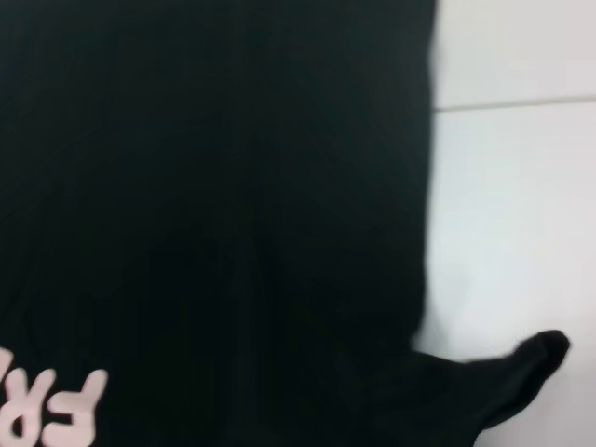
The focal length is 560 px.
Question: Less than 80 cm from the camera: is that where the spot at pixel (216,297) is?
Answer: Yes

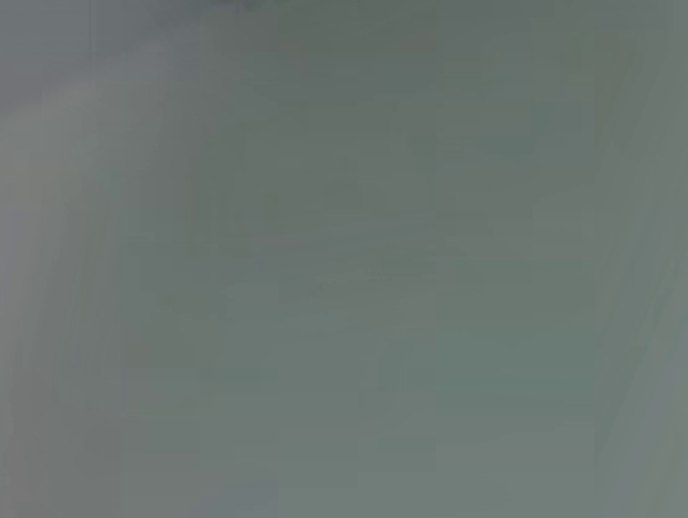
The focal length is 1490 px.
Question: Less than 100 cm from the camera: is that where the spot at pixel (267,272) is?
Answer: Yes

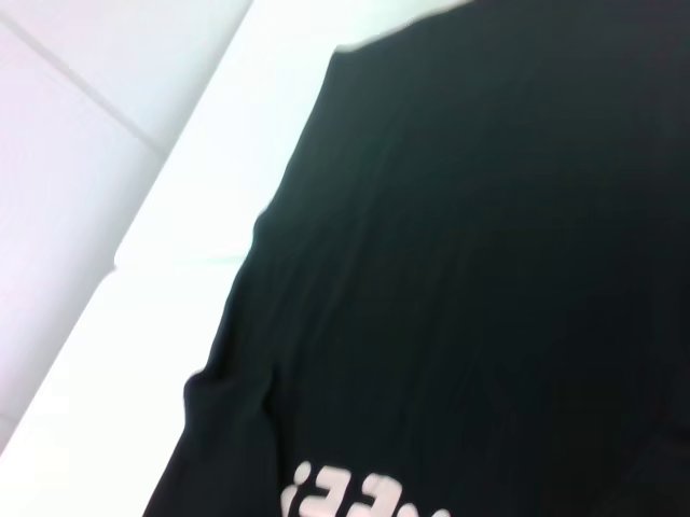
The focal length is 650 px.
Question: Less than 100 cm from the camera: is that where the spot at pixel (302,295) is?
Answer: Yes

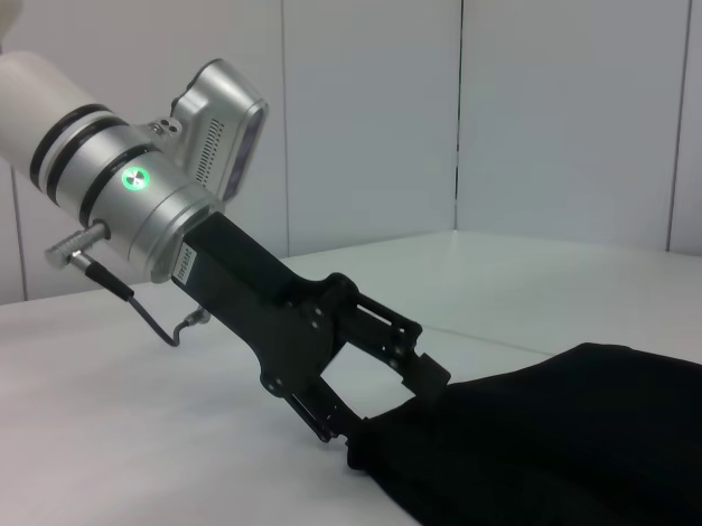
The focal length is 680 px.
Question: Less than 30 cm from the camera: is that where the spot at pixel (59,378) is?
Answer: No

